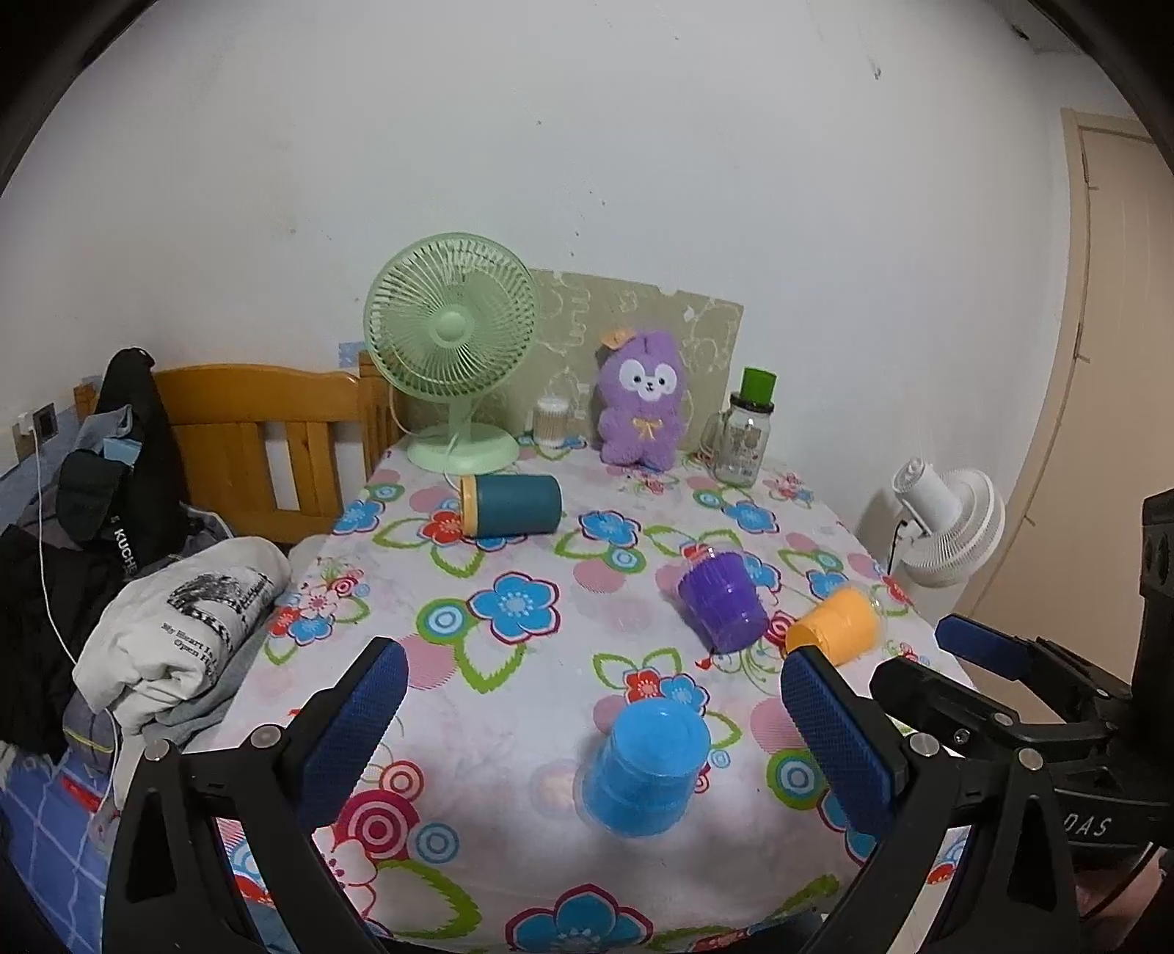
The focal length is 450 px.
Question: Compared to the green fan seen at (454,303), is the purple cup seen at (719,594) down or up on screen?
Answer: down

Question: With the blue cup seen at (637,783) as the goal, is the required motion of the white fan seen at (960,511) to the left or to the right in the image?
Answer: left

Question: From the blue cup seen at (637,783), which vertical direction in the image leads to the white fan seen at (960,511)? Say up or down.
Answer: up

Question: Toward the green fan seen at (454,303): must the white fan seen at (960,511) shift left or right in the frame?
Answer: left

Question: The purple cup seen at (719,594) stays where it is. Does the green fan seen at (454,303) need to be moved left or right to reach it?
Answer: right

